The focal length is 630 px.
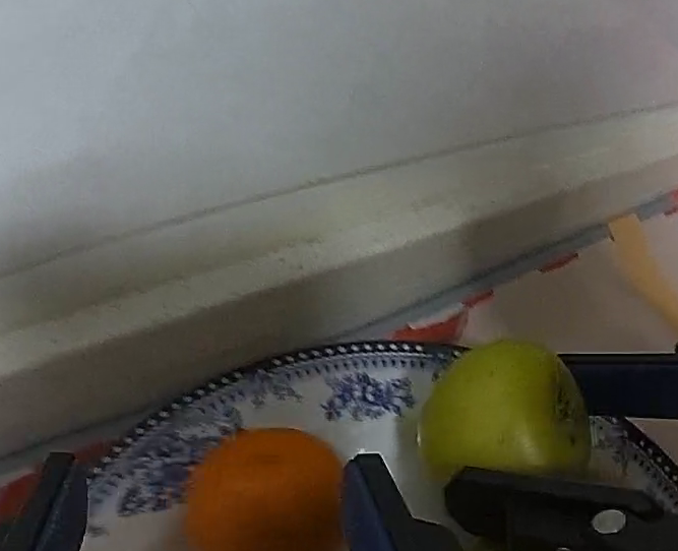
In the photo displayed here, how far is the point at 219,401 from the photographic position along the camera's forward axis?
178 millimetres

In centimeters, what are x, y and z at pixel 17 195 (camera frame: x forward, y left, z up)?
(12.7, 7.1, 1.9)

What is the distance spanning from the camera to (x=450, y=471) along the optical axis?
0.150m

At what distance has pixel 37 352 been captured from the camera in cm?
14.5

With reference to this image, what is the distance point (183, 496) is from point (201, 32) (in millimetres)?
118

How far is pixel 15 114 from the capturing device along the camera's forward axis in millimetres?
114

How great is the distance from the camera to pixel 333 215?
0.188 m

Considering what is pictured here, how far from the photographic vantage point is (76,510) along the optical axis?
0.323 ft

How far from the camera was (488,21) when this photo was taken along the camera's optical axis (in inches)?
6.84

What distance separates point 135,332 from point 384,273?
8.2 cm

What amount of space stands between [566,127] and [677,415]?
0.415 feet

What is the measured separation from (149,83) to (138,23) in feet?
0.049

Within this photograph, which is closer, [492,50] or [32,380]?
[32,380]

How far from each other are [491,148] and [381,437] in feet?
0.351

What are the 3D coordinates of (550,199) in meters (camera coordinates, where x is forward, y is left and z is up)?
(0.233, -0.083, 0.030)

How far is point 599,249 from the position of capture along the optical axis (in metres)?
0.264

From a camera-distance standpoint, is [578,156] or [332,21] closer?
[332,21]

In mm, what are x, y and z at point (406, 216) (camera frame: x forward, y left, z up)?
(202, -22, 19)

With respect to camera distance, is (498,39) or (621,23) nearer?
(498,39)

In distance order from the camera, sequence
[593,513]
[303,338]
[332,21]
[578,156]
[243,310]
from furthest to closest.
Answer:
[578,156] > [303,338] > [243,310] > [332,21] > [593,513]

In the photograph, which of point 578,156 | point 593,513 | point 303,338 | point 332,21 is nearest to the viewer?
point 593,513

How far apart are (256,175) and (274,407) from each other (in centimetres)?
6.8

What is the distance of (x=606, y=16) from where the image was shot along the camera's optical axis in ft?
0.672
